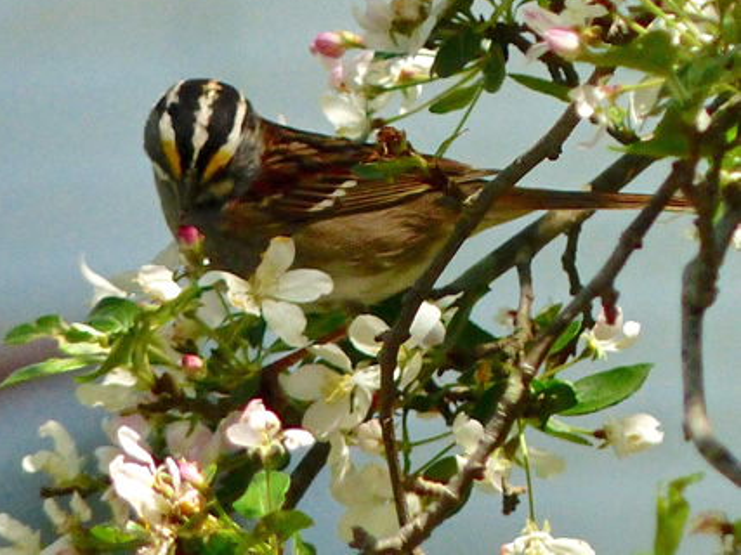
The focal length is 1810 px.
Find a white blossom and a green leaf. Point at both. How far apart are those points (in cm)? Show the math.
White blossom: at (276, 290), depth ≈ 43.3 cm
Green leaf: at (608, 387), depth ≈ 45.5 cm
Offset in the image plane ≈ 8.7 cm
Depth offset = 45.5 - 43.3 = 2.2 cm
Distance = √(offset in the image plane² + depth offset²) = √(8.7² + 2.2²) = 9.0 cm
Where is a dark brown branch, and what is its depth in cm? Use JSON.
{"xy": [434, 271], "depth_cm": 41.1}
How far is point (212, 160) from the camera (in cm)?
58.6
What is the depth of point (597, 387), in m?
0.456
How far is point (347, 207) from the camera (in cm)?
61.9
